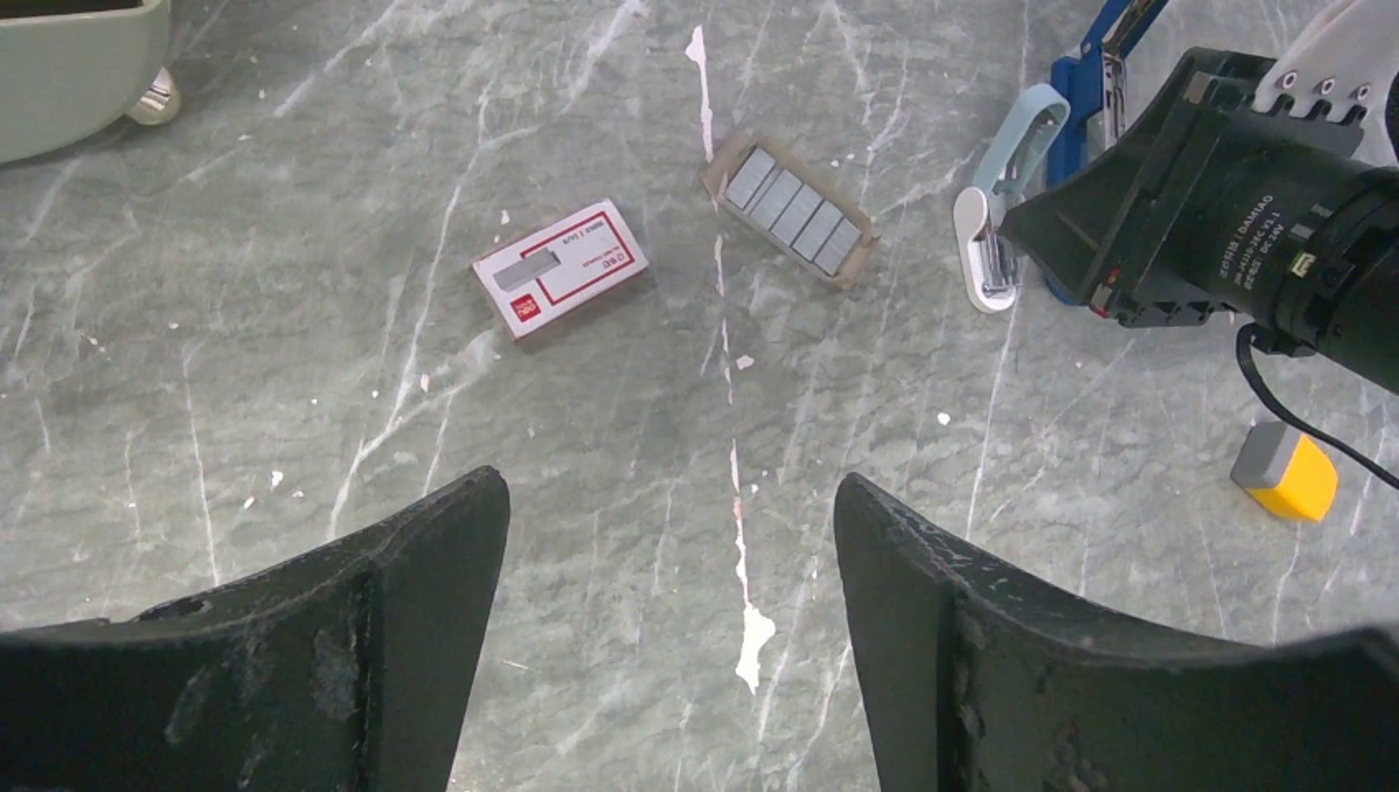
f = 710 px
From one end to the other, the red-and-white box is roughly 6.7 cm.
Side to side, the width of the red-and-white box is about 3.7 cm.
